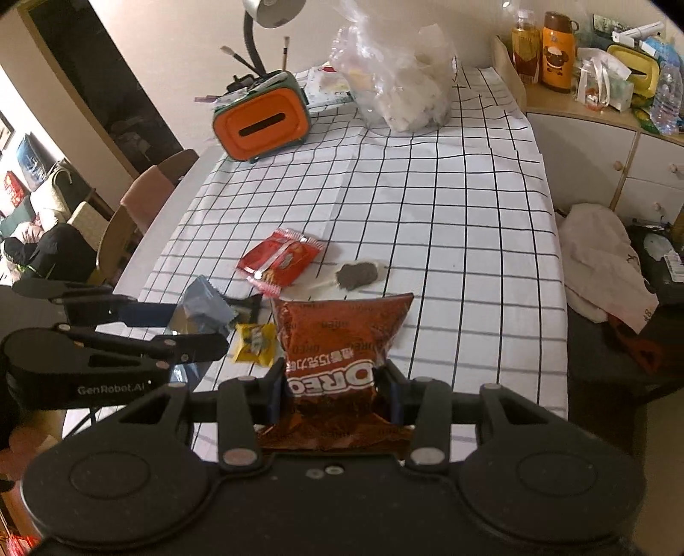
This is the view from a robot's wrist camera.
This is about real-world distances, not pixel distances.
The direct distance between the point at 165,317 and the point at 323,162 works out to 45.4 cm.
The distance of the point at 132,273 from the point at 328,367 is about 63.9 cm.
The point at 140,137 appears at a camera distance of 277.8 cm.
The estimated depth of the point at 328,367 from the camera is 11.6 cm.
From the camera, the point at 306,34 is more distant than the point at 323,162 by 14.9 cm.
A straight line from the point at 140,137 to the point at 452,207 would be 370.5 cm long.
From the lens, the point at 165,317 is about 21.3 cm away.
Relative to the camera, the point at 452,207 sits at a depth of 42.4 cm.
